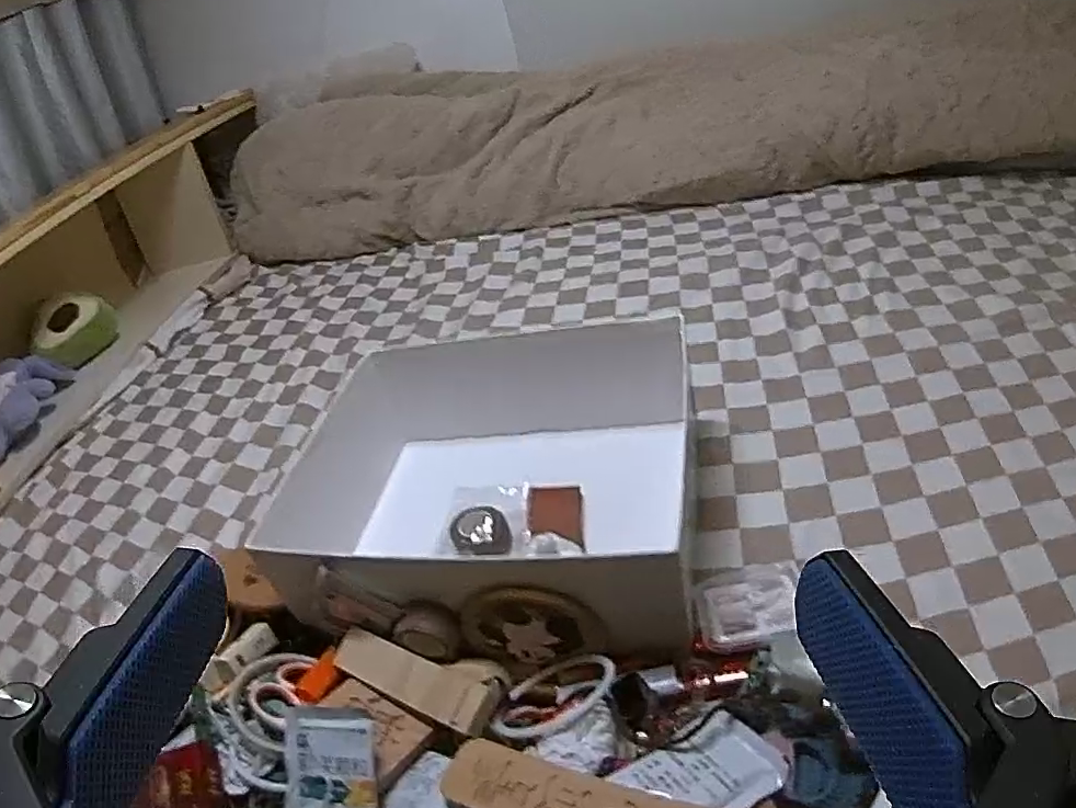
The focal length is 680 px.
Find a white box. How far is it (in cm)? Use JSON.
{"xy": [590, 405], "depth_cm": 63.0}
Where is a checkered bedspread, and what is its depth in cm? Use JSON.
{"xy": [1015, 390], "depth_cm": 50.9}
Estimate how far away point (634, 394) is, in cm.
61.3
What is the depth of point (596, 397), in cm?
62.4
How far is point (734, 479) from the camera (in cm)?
54.3
